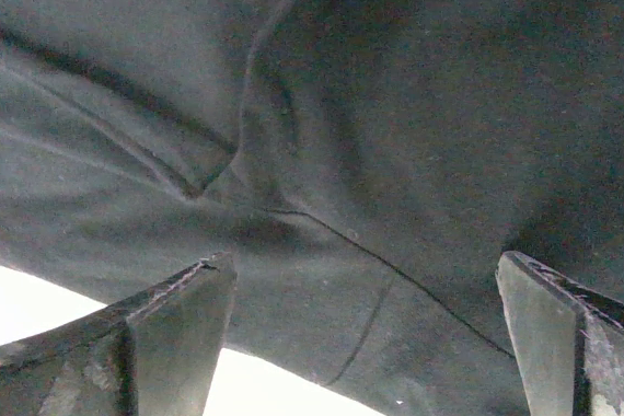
1. I need the distance between the fingertips and the black cloth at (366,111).
47 mm.
